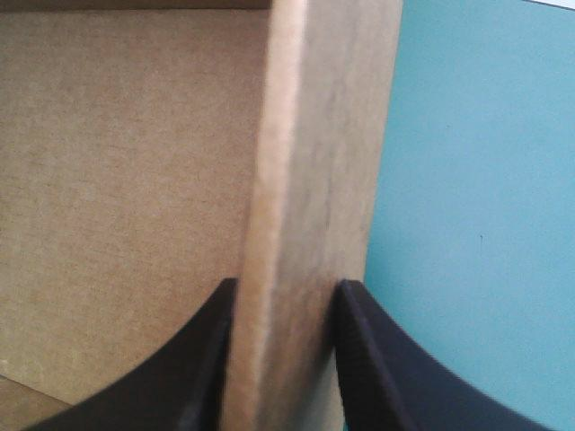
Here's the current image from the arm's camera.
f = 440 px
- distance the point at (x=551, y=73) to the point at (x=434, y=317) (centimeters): 21
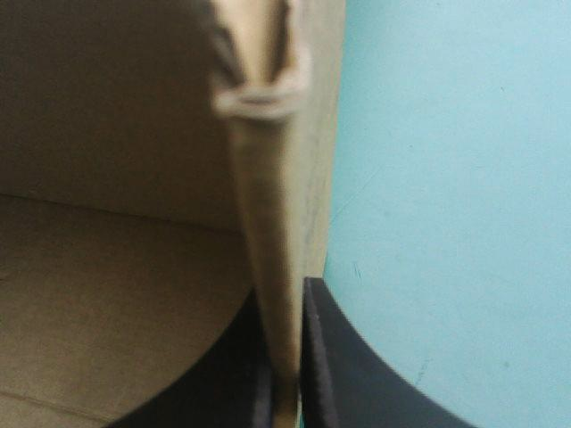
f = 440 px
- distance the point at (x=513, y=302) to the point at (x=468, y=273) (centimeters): 2
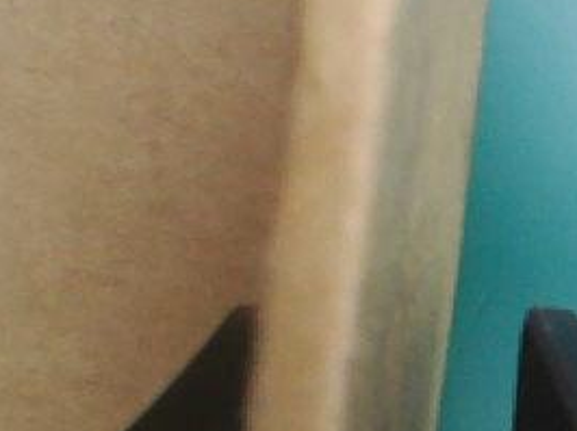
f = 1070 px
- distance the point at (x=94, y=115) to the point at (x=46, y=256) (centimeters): 2
